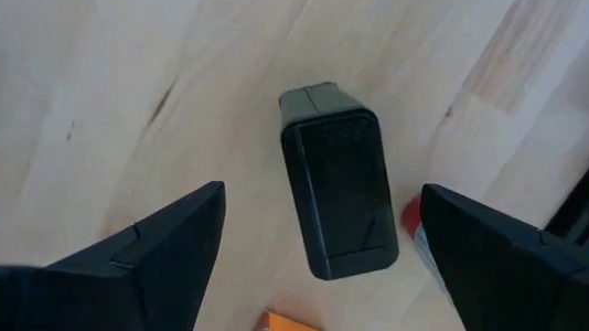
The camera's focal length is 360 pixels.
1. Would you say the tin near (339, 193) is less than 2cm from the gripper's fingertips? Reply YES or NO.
YES
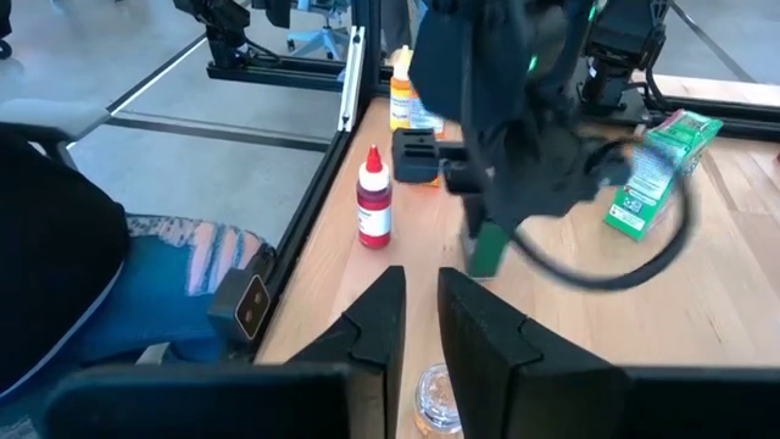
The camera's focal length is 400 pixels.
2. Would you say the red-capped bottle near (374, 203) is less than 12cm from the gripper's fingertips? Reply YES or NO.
NO
